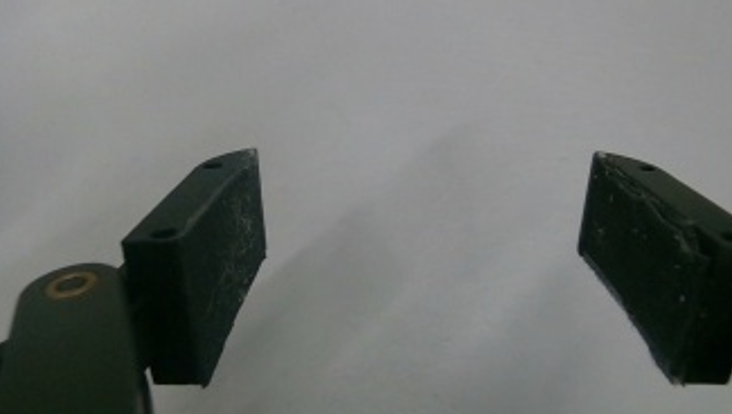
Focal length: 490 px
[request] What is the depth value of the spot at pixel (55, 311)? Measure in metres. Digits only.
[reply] 0.067
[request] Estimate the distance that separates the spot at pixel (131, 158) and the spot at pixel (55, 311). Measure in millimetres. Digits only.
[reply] 88
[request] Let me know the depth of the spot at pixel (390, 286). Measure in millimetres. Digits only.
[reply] 139
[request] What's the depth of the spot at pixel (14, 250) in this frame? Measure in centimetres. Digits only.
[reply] 13.4
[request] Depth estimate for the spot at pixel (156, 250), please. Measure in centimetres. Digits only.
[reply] 7.3
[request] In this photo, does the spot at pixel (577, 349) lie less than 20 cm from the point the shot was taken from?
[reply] Yes
